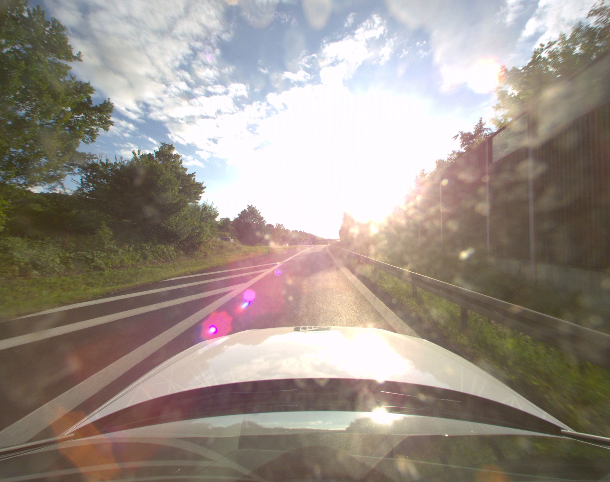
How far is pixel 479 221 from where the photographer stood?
336 inches

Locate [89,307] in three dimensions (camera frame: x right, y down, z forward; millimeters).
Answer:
(-5146, 1557, 5338)

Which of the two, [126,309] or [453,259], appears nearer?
[126,309]

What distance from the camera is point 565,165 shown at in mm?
5075

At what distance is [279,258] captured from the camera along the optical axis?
771 inches

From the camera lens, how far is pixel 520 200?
6480 millimetres

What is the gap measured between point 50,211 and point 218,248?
13787 mm

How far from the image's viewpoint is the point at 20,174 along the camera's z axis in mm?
8212

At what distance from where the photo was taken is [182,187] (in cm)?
1866

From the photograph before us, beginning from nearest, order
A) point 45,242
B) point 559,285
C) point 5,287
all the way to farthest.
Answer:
1. point 559,285
2. point 5,287
3. point 45,242

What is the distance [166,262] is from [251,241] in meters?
28.4

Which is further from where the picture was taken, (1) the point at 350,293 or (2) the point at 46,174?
(2) the point at 46,174

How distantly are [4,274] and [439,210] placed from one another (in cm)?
1739

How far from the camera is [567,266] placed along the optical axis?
5.06m

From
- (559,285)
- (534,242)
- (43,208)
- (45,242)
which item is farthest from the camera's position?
(43,208)

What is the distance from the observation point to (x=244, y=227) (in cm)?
4034

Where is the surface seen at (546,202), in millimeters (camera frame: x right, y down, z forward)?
(5813, -891, 5588)

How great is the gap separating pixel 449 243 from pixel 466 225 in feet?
6.06

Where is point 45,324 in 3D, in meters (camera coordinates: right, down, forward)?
(-4.80, 1.53, 4.16)

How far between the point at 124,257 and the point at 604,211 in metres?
16.7

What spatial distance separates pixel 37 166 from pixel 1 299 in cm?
530

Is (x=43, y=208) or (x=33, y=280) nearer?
(x=33, y=280)

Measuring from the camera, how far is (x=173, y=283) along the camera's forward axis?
27.6 feet
